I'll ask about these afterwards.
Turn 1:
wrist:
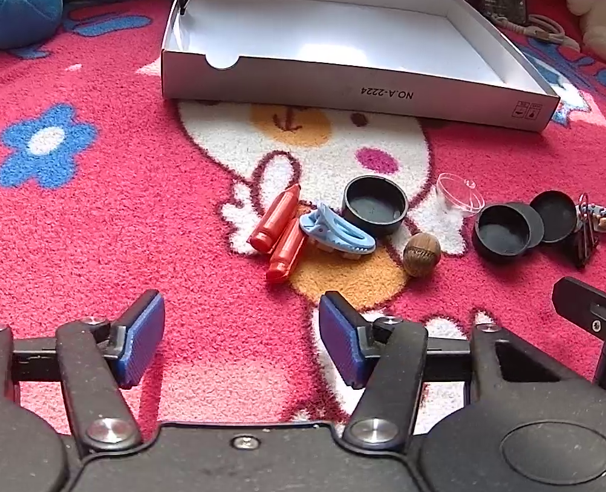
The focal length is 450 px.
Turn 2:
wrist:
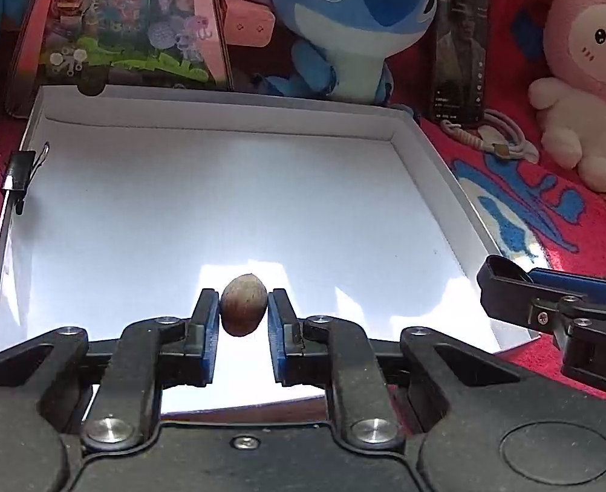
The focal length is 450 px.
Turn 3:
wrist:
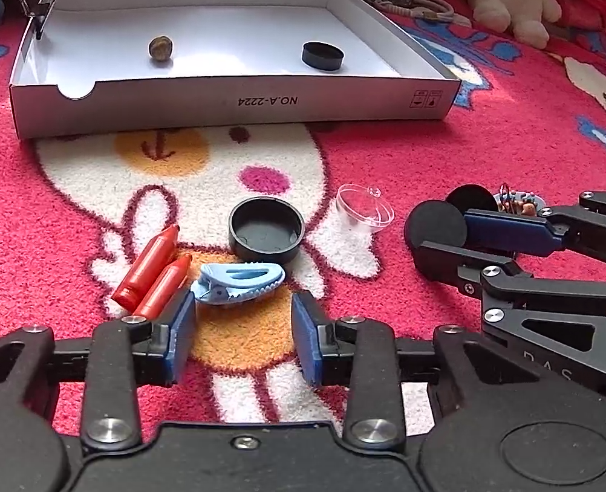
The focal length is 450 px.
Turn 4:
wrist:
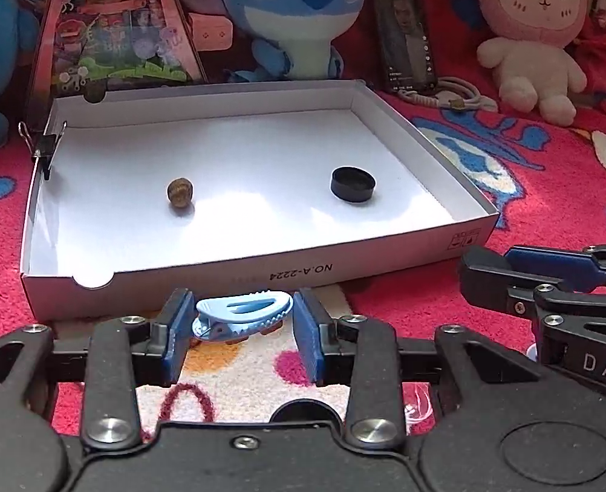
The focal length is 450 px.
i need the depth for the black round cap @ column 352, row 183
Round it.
0.34 metres
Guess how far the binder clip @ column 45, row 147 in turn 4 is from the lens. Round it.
0.27 metres
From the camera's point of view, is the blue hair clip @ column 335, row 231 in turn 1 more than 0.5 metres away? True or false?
False
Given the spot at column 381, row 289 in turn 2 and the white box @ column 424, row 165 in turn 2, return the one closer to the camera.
The spot at column 381, row 289 in turn 2
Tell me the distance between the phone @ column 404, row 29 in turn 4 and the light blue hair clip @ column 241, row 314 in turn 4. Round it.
0.49 metres
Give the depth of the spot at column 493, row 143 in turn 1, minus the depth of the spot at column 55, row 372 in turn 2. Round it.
0.23 metres
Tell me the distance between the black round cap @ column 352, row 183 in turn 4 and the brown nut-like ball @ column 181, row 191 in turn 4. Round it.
0.13 metres
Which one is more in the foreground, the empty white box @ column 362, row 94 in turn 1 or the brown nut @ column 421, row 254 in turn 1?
The brown nut
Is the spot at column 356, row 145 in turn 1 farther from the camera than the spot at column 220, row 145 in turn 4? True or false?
False
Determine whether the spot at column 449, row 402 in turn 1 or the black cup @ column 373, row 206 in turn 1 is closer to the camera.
The spot at column 449, row 402 in turn 1
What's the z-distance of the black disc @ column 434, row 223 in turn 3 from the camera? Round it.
0.22 metres
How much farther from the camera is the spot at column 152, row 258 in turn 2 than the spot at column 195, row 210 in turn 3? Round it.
0.03 metres
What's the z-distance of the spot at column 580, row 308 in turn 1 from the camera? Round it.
0.18 metres
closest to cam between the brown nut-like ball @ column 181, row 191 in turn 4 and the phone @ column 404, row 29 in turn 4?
The brown nut-like ball
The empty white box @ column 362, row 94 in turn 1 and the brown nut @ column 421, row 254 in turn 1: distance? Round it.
0.13 metres
